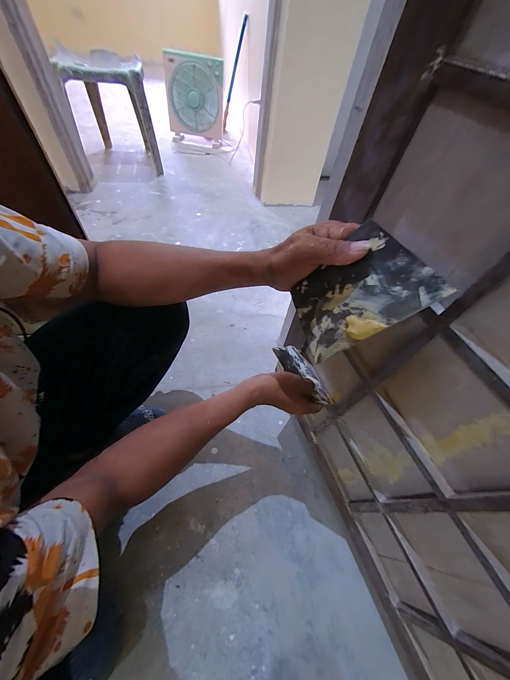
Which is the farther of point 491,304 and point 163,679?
point 163,679

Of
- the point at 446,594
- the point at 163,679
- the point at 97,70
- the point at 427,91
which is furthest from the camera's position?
the point at 97,70

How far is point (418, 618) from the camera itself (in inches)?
14.12

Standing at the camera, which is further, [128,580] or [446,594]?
[128,580]

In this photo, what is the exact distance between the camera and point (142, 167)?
4.389 feet

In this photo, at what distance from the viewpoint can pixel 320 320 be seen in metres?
0.286

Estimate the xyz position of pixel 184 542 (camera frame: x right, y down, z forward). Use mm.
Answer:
(-145, 415, 499)

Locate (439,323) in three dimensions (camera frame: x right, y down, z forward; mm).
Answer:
(176, -15, 234)

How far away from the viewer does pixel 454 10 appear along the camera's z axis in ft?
0.566

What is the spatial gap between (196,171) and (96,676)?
1759 millimetres

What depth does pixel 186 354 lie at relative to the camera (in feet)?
2.467

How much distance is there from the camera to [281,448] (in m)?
0.622

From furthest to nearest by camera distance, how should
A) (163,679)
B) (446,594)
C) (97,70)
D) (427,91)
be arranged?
(97,70)
(163,679)
(446,594)
(427,91)

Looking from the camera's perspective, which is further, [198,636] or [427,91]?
[198,636]

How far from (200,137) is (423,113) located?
179.1 centimetres

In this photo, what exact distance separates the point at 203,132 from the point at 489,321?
6.300ft

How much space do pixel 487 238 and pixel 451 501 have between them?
0.268m

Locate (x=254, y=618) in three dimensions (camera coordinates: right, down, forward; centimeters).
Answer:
(-0.1, 50.5, 44.3)

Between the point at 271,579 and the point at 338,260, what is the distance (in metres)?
0.597

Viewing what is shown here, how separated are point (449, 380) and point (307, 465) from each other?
1.482 feet

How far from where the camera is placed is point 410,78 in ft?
0.681

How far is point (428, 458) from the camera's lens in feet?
0.943

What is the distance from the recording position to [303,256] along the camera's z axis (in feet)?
0.801
